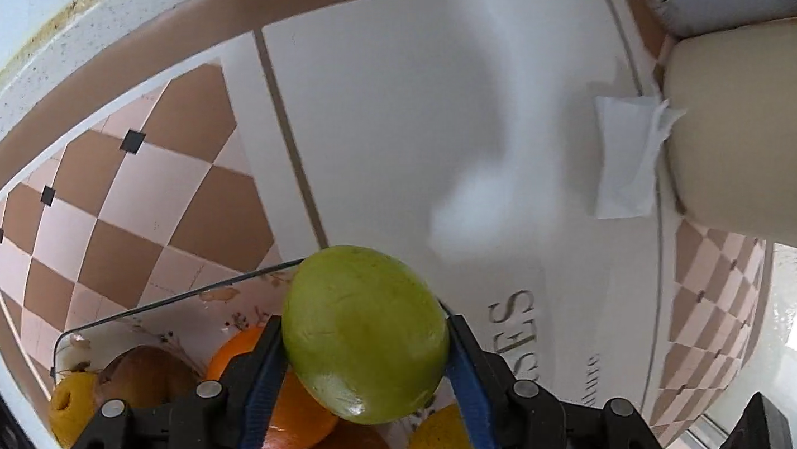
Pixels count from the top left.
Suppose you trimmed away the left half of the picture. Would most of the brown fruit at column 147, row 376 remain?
no
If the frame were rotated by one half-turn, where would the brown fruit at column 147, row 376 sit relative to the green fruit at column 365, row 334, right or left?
right
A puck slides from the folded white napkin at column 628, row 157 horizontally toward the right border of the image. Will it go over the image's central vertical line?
no
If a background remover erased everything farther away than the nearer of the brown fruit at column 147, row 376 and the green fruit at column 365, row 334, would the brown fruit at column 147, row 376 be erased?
yes
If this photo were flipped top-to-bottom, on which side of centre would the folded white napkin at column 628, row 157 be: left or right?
right
